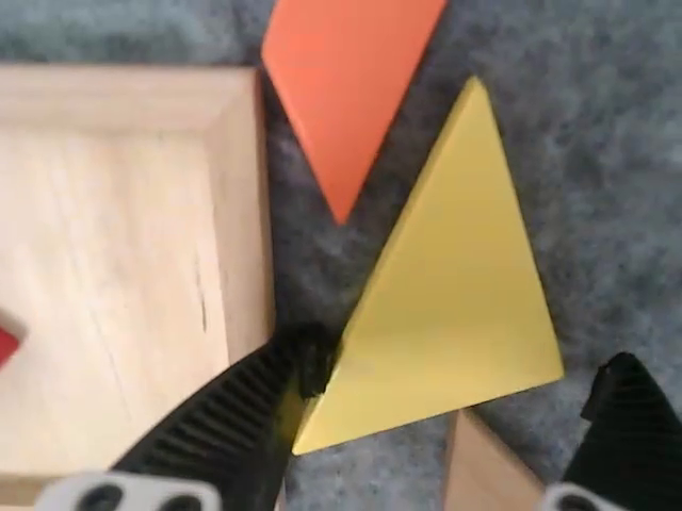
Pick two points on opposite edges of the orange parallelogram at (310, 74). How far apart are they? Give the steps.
True size ~ 2.7 cm
Edges: (261, 52), (396, 113)
Apparent size = sqrt((396 - 261)**2 + (113 - 52)**2) = 148 px
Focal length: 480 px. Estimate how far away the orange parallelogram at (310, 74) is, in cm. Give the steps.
Depth = focal length * true size / apparent size = 480 * 2.7 / 148 = 8.8 cm
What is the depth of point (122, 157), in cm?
10.1
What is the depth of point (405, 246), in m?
0.101
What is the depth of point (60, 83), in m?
0.090
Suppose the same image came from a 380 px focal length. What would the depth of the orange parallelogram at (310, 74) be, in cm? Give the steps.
Depth = focal length * true size / apparent size = 380 * 2.7 / 148 = 6.9 cm
